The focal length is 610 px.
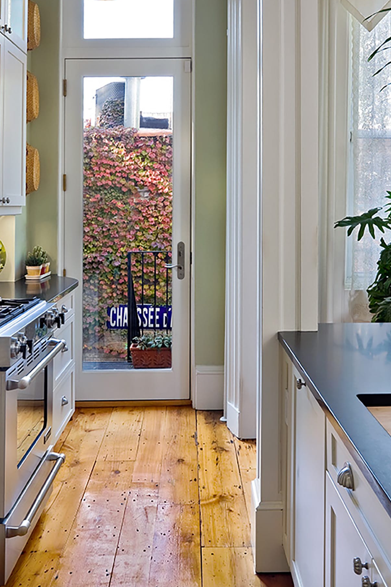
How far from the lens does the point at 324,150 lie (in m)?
3.39

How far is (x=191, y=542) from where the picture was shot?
2.43 m

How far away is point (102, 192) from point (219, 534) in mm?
2158

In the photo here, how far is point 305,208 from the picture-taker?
83.0 inches

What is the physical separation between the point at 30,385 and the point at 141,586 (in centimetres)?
80

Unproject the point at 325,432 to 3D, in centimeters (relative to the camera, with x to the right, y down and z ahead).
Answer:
(30, 32, 147)

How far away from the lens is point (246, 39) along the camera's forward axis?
3092 millimetres

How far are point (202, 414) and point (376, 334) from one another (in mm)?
2006

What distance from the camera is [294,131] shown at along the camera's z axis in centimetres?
208

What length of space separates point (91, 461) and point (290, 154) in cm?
188

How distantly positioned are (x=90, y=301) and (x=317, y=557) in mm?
2586

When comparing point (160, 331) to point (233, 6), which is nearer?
point (233, 6)

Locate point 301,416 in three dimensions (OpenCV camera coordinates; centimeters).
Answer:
(31, 35, 183)

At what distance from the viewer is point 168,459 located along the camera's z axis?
317 centimetres

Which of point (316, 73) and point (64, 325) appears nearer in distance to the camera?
point (316, 73)

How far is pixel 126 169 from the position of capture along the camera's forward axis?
3791 millimetres

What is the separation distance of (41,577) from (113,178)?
7.60ft

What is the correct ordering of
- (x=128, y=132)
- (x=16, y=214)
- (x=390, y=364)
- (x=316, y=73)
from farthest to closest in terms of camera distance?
(x=128, y=132), (x=16, y=214), (x=316, y=73), (x=390, y=364)

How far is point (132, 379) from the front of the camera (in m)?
3.95

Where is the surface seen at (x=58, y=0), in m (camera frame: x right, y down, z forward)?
(-0.85, -1.82, 3.61)

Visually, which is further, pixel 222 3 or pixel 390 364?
pixel 222 3

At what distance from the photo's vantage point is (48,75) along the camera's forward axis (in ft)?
11.9

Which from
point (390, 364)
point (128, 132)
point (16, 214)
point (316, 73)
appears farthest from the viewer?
point (128, 132)
